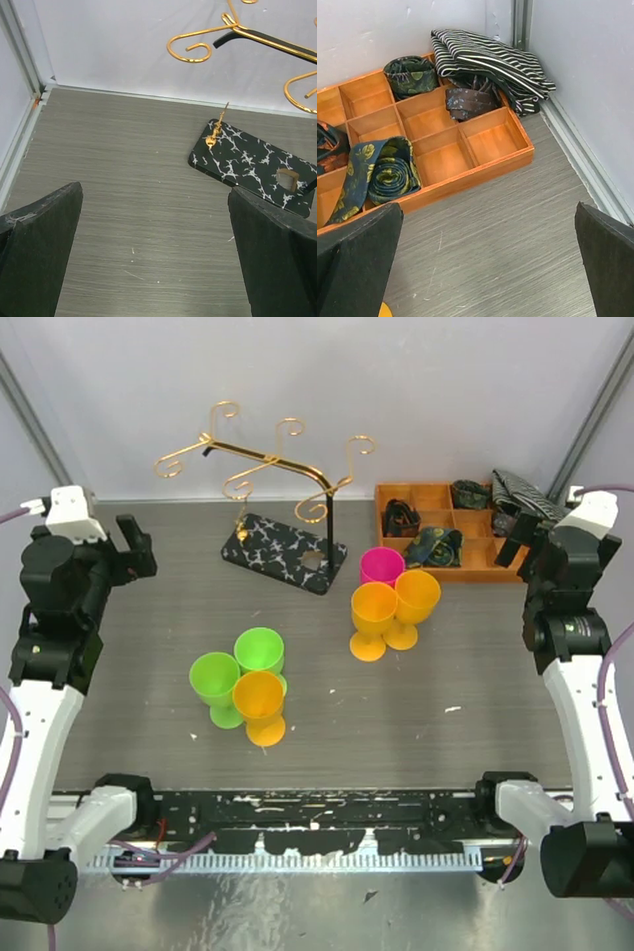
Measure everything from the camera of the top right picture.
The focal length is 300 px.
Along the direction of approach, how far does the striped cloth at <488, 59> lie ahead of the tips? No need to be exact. Around 14 inches
